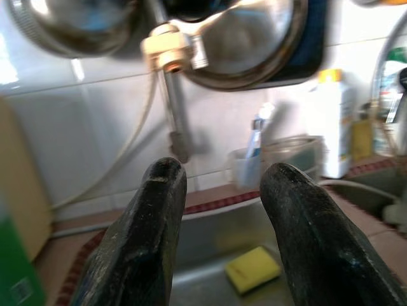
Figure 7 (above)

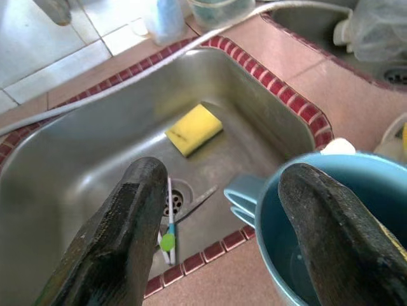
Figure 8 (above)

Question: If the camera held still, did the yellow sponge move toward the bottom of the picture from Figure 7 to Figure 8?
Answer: no

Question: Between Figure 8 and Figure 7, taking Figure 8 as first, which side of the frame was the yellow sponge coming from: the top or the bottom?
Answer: the top

